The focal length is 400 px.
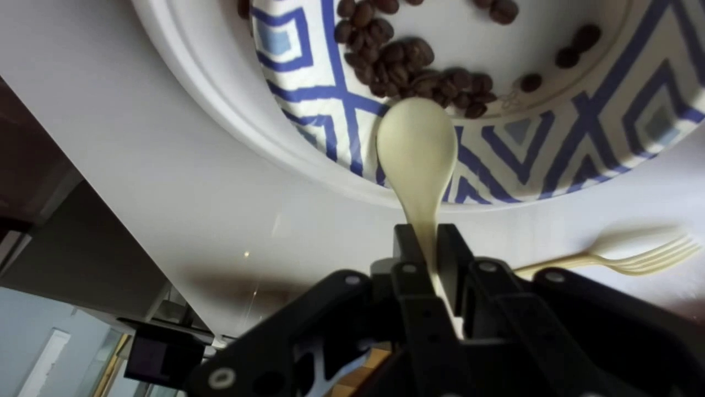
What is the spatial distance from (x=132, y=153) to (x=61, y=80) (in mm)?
73

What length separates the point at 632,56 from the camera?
135 millimetres

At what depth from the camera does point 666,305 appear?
1.104 feet

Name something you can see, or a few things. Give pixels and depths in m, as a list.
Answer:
- white spoon (417, 137): 0.174 m
- patterned bowl (512, 160): 0.170 m
- coffee beans (396, 65): 0.166 m

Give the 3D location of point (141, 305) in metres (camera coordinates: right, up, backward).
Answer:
(-0.549, -0.268, -1.041)

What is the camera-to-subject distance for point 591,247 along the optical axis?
284mm

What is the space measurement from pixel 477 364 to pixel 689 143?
171 mm

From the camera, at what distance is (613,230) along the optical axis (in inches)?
10.21

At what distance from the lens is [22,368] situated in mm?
2706

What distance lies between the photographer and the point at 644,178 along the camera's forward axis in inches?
8.34

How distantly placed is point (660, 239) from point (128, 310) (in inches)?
43.82

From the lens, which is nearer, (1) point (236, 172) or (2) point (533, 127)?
(2) point (533, 127)

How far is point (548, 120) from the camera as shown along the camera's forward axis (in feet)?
0.534

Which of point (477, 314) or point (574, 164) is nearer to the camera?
point (477, 314)

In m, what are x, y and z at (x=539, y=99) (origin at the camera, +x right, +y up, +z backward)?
(0.075, 0.042, -0.165)

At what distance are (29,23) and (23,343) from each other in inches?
133.32

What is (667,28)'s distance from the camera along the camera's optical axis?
12.3 cm

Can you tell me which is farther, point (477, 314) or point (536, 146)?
point (536, 146)
